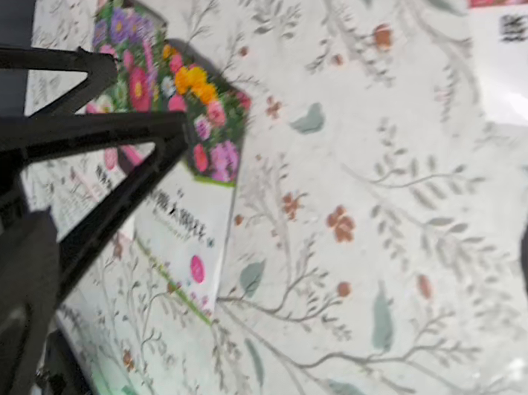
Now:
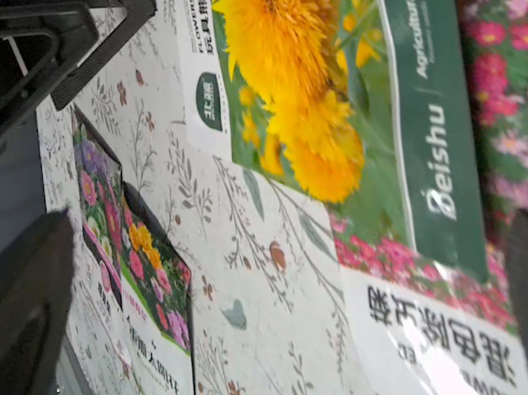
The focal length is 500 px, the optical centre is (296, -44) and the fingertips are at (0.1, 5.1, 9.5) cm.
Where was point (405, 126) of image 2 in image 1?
out of view
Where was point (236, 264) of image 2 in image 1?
[321, 67]
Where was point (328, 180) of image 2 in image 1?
out of view
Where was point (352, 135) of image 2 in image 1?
out of view
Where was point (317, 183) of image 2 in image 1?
out of view
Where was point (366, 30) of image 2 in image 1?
out of view
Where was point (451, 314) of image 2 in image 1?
out of view
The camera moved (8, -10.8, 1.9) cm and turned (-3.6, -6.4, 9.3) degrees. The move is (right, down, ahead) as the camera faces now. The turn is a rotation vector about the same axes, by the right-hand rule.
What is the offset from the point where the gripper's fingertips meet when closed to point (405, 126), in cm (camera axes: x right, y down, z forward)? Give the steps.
Same point in image 1: out of view, so can't triangulate
Estimated depth ≈ 14.5 cm
Right of the camera ≈ 3.2 cm
Down from the camera ≈ 4.6 cm
Offset = (right, down, depth) - fingertips = (3.2, 4.6, 14.5) - (0.1, 5.1, 9.5) = (3.1, -0.5, 5.0) cm
Between the fingers? no
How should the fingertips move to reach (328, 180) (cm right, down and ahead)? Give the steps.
Same point in image 1: out of view, so can't triangulate
Estimated depth ≈ 17.6 cm
Right of the camera ≈ 1.1 cm
Down from the camera ≈ 7.4 cm
Offset = (right, down, depth) - fingertips = (1.1, 7.4, 17.6) - (0.1, 5.1, 9.5) = (1.0, 2.3, 8.1) cm
Between the fingers? no
